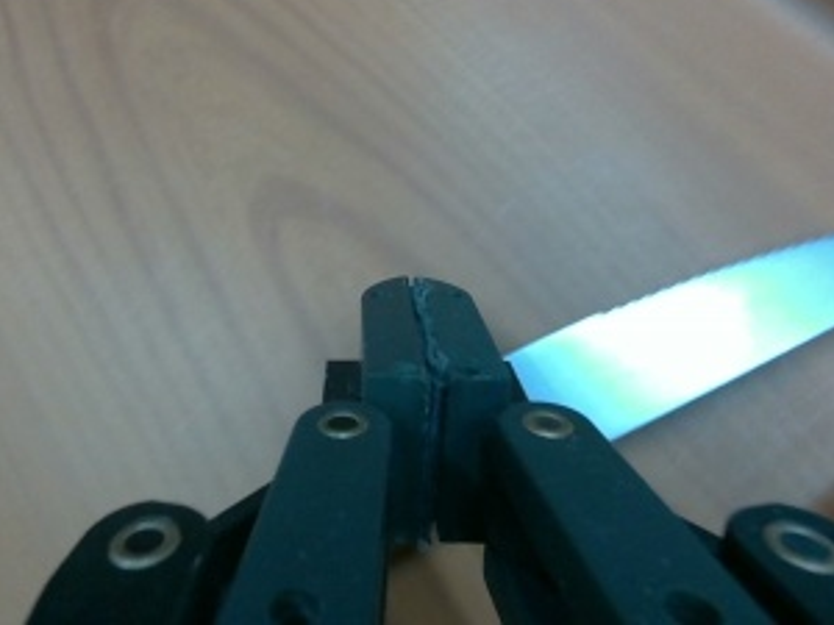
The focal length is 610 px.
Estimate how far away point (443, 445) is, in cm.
7.5
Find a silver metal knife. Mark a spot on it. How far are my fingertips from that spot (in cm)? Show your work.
Where the fingertips would meet: pixel (408, 326), depth ≈ 11.2 cm
Silver metal knife: pixel (638, 359), depth ≈ 9.3 cm
Forward = object depth − fingertip depth = 9.3 − 11.2 = -1.9 cm
Right of the fingertips ≈ 3.4 cm
Down from the fingertips ≈ 0.4 cm
Total distance = √(forward² + right² + down²) = √((-1.9)² + 3.4² + 0.4²) = 3.9 cm
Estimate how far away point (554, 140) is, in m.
0.128
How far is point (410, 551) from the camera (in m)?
0.102
